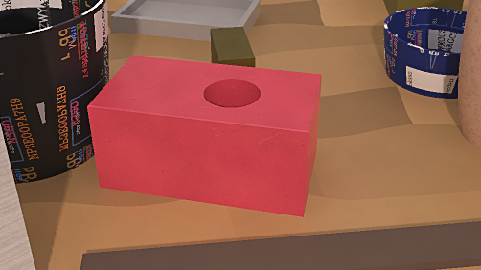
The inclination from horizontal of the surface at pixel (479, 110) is 82 degrees.
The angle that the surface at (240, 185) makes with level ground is 90 degrees.
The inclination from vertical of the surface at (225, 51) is 90 degrees.
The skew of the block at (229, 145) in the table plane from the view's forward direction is 77 degrees.
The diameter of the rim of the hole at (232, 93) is 1.2 inches.
